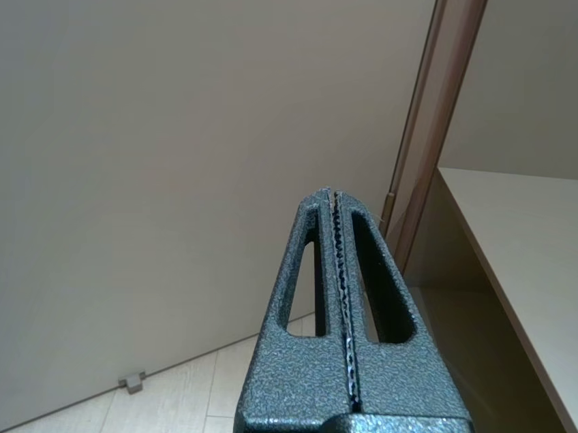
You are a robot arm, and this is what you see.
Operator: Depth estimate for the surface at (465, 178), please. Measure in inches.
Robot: 33.2 in
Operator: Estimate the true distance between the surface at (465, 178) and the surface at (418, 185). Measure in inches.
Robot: 3.8 in
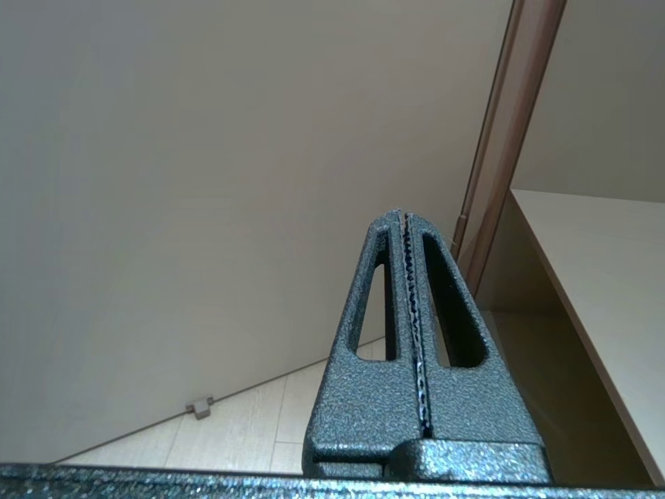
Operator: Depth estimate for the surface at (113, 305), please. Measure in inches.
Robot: 27.7 in
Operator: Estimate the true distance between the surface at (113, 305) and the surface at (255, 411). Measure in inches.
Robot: 14.4 in
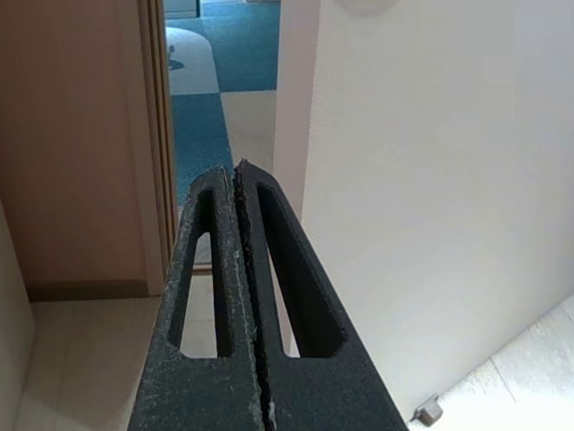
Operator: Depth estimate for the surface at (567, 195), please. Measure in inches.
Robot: 36.4 in
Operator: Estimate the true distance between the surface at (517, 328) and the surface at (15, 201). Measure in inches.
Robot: 37.1 in
